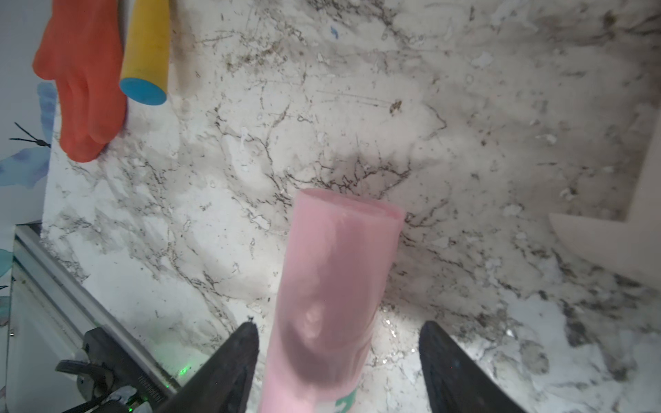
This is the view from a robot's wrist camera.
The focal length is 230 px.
Operator: Estimate the distance between the camera and the orange glove at pixel (82, 82).
1. 203 mm
2. 109 mm
Robot: 1
Operator: Depth of the point at (403, 205) from the viewer?
1. 126 mm
2. 192 mm
3. 82 mm
4. 294 mm
Robot: 1
Operator: depth from camera for the point at (195, 151)
1. 183 mm
2. 509 mm
3. 305 mm
Robot: 1
Operator: Does the camera see the point at (182, 49) from a shorter distance than the point at (506, 230)?
1. No
2. Yes
Robot: 1
